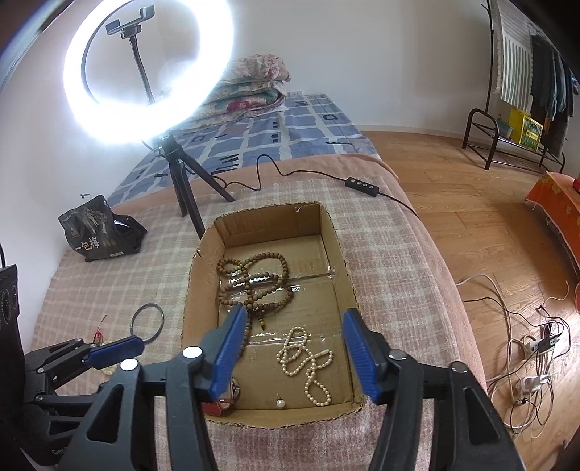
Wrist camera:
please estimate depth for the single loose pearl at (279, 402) Approx. 7.6 inches
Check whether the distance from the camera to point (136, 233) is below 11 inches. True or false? False
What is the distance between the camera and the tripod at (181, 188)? Approx. 12.9 inches
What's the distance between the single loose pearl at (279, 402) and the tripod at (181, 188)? Approx. 13.4 inches
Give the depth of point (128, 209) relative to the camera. Approx. 20.4 inches
